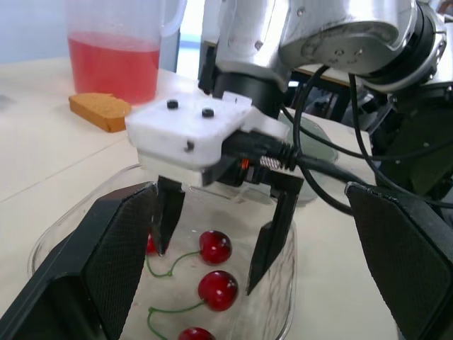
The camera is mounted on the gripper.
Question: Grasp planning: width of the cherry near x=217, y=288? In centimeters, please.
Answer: About 3.0 cm

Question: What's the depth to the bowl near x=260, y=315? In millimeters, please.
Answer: About 232 mm

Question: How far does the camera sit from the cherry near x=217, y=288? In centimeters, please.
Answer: About 21.7 cm

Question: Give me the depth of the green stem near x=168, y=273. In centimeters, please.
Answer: About 24.5 cm

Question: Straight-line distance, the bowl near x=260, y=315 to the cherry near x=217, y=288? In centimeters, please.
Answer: About 4.8 cm

